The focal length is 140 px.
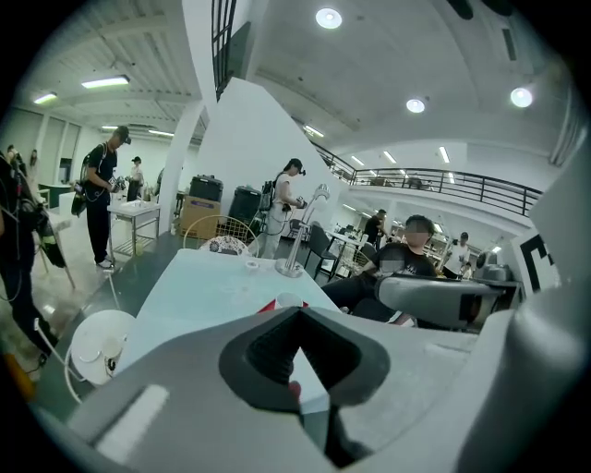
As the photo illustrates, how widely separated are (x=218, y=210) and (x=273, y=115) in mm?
2548

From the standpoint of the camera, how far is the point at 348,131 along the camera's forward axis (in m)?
4.889

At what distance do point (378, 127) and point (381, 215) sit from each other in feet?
11.997

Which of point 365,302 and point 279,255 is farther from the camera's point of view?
point 279,255

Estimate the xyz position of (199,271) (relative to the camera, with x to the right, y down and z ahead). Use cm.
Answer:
(-35.9, 12.5, 45.1)

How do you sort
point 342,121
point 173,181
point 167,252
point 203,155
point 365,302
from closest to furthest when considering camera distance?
point 365,302 < point 167,252 < point 173,181 < point 203,155 < point 342,121

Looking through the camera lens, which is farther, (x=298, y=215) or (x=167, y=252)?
(x=298, y=215)

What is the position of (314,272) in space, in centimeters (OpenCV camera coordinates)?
(30.8, 61.6, 237.2)

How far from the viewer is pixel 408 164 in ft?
12.967

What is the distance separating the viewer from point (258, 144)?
8.913 feet

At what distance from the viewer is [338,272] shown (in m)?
2.487

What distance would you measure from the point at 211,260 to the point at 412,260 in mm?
1241

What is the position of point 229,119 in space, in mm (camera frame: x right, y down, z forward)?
(-1450, -2552, 2305)

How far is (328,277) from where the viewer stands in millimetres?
2378

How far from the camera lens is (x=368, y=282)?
0.934 metres

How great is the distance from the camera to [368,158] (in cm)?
502.4

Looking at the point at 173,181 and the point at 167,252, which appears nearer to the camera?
the point at 167,252

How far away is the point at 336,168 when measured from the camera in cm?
508.8

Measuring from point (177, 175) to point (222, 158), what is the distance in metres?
1.063

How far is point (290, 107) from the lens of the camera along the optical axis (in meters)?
4.723

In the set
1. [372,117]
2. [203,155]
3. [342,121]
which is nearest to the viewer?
[203,155]

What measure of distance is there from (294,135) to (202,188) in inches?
95.78

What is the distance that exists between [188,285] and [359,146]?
630.2cm
